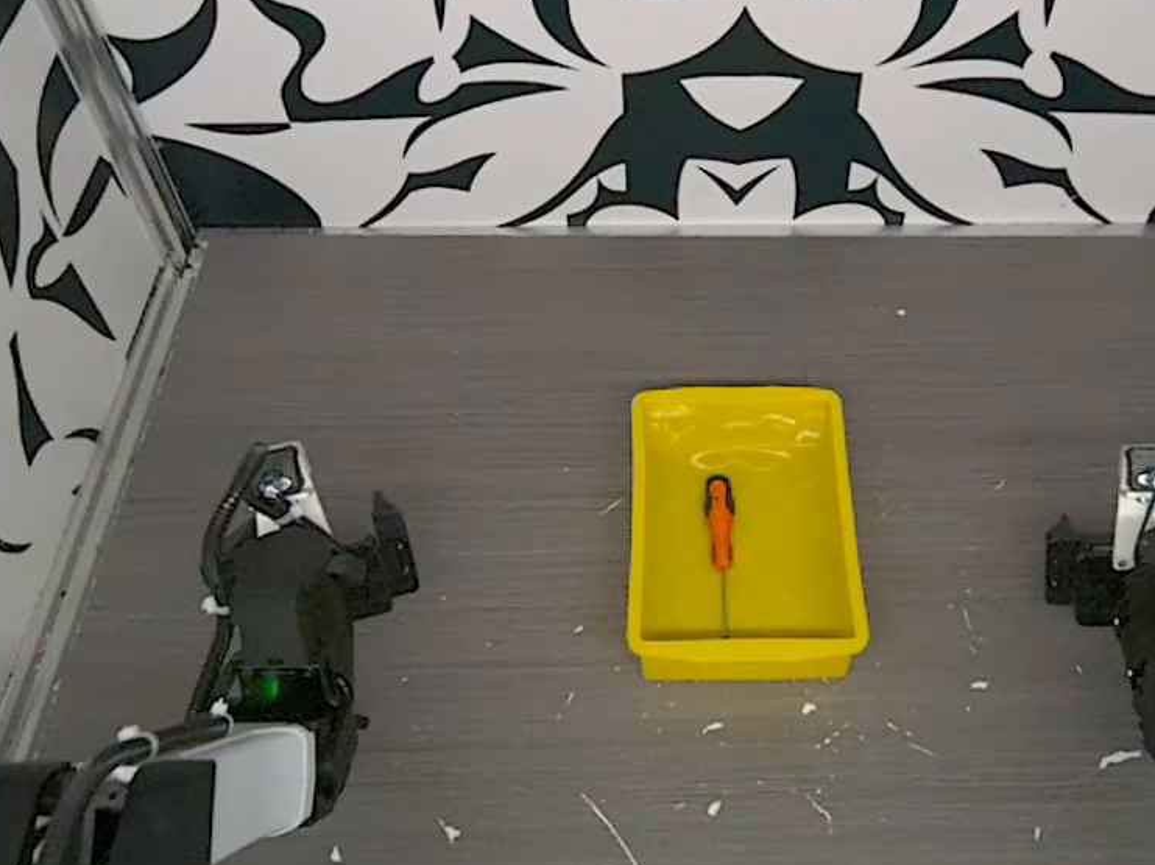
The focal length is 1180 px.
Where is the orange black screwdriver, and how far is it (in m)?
(719, 496), 1.005 m
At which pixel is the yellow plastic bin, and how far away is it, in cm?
(794, 613), 96.7 cm
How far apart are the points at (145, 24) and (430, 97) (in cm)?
26.0
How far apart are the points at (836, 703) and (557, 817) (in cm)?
22.8
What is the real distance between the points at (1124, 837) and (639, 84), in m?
0.77
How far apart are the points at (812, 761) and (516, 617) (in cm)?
26.3
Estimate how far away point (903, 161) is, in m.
1.22
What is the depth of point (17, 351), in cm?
100.6
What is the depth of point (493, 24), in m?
1.09
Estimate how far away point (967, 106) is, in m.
1.17
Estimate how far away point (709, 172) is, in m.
1.23
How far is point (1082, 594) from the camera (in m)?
0.89
